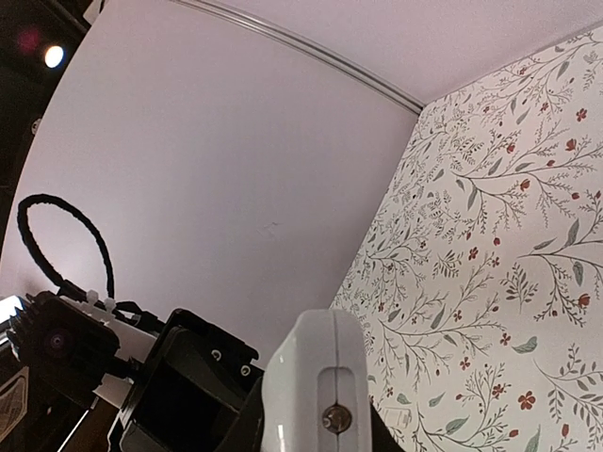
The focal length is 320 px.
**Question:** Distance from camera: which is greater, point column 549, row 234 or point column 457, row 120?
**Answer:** Point column 457, row 120.

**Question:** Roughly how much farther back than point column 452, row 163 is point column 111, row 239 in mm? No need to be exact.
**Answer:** About 227 mm.

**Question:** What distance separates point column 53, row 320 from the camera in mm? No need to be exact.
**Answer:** About 107 mm.

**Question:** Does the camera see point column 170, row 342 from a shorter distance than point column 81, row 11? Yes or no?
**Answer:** Yes.

